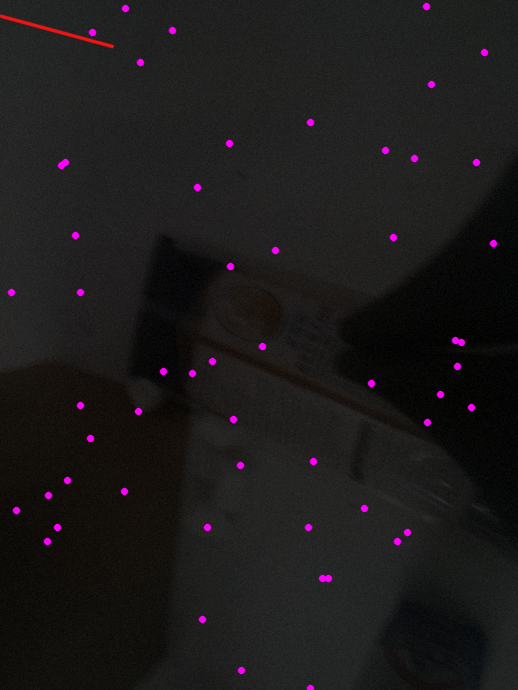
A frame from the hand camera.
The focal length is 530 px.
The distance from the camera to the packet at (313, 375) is 283mm.
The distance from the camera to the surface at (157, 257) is 336mm.
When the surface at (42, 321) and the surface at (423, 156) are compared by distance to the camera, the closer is the surface at (423, 156).
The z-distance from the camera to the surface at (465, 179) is 258mm.
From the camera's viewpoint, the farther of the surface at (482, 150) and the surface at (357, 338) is the surface at (482, 150).
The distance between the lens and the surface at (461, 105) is 254mm.
